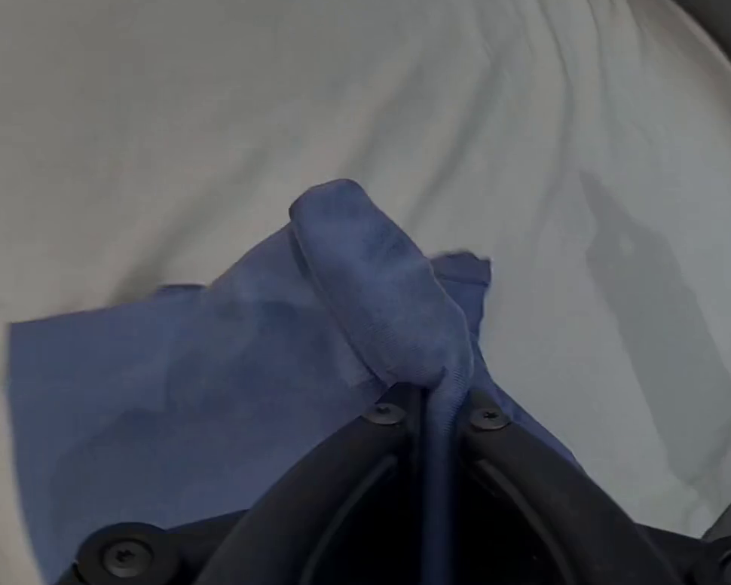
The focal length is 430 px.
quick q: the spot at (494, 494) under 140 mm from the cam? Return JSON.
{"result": true}
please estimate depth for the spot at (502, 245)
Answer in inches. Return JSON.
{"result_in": 11}
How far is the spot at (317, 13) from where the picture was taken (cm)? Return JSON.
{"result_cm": 33}
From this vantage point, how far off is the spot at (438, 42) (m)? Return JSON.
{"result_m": 0.34}
